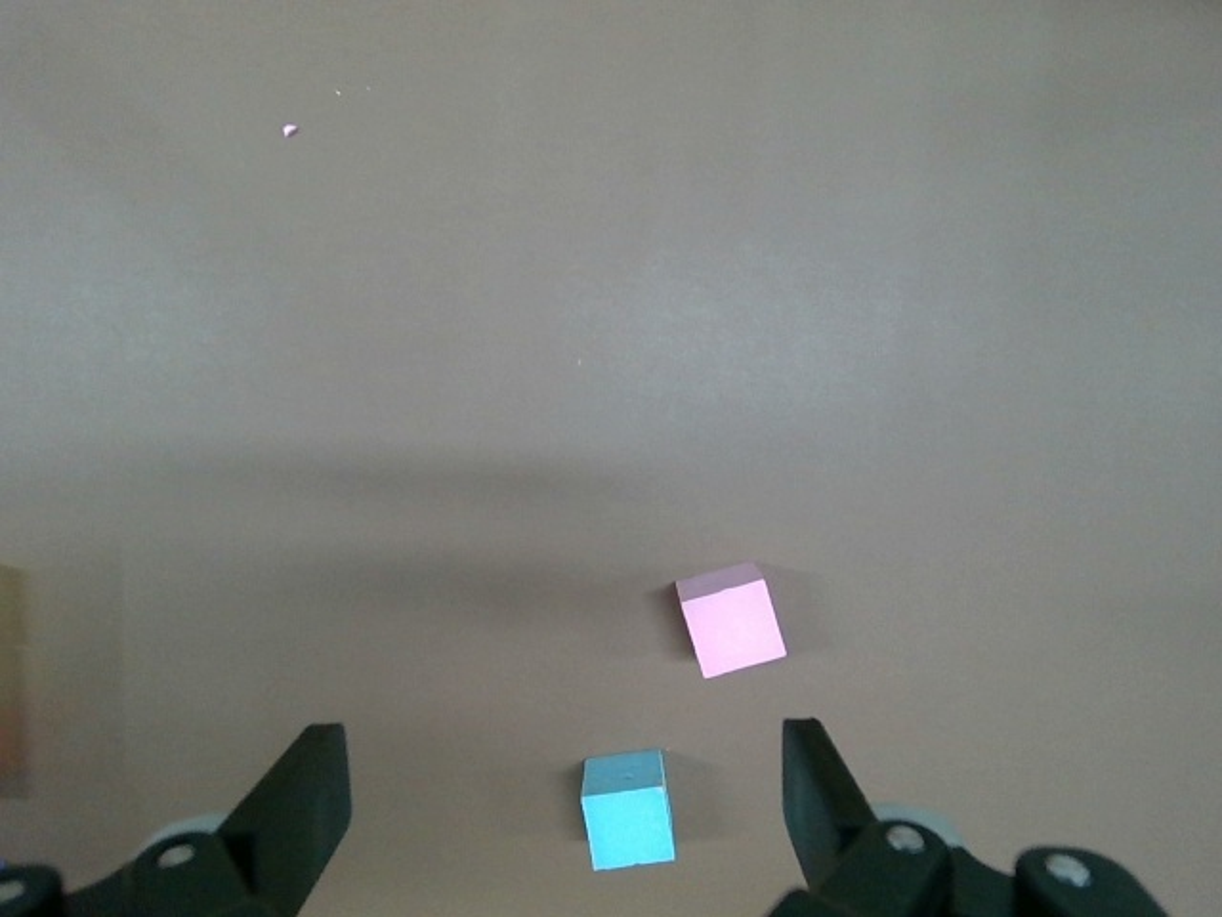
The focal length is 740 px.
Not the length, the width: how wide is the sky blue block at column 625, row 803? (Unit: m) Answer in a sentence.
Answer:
That'd be about 0.061 m.
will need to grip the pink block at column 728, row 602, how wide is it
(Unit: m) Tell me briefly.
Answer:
Best guess: 0.061 m.
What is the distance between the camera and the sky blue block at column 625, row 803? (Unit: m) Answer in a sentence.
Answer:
The depth is 0.535 m.
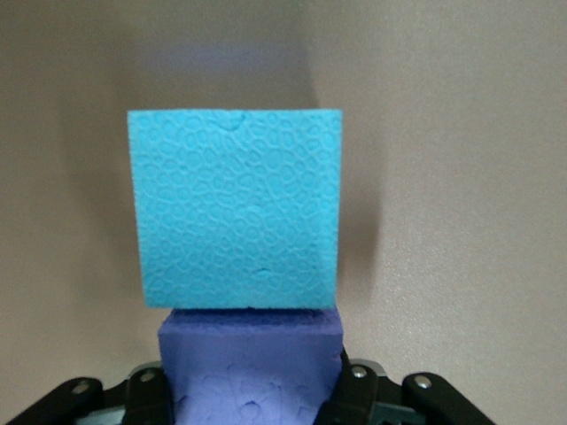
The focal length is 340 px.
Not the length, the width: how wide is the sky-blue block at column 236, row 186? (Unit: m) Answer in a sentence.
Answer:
That'd be about 0.058 m.
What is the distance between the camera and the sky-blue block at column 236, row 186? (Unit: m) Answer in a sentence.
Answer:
The depth is 0.097 m.
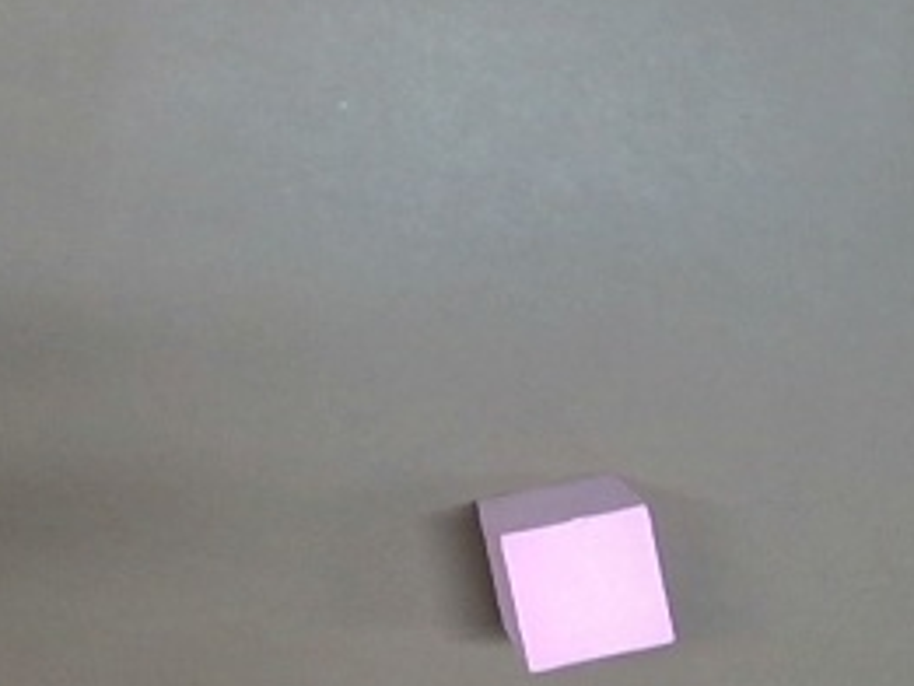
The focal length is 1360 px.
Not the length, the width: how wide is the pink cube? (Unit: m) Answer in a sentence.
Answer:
That'd be about 0.067 m.
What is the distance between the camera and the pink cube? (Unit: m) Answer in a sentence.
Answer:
The depth is 0.549 m.
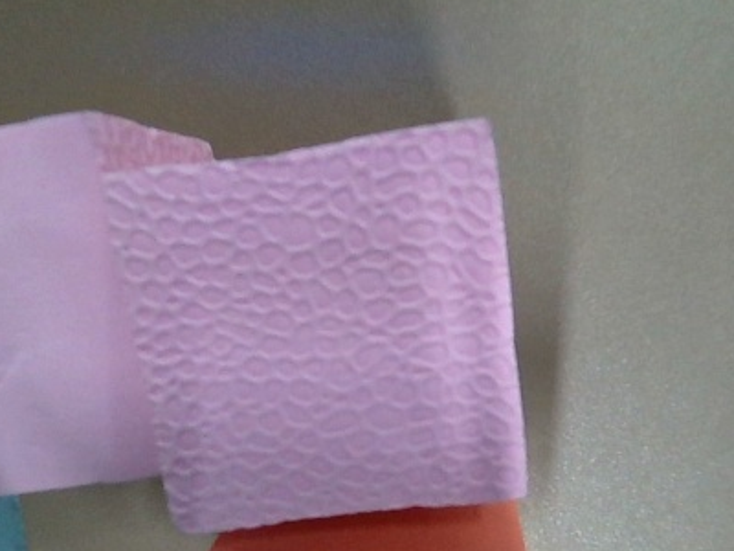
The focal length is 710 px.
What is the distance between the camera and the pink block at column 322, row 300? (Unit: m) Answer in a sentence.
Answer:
The depth is 0.108 m.
